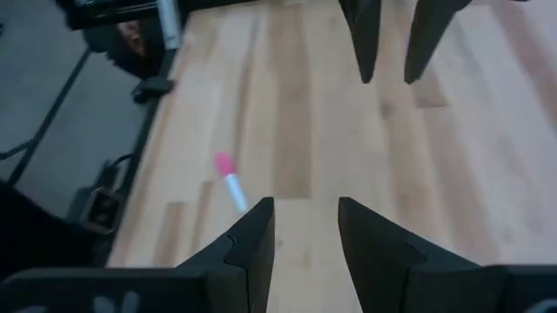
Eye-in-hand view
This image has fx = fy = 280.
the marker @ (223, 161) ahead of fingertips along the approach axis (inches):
9
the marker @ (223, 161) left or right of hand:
left
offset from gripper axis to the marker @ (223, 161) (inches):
left by 3, down by 3
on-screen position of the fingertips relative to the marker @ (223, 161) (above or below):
below
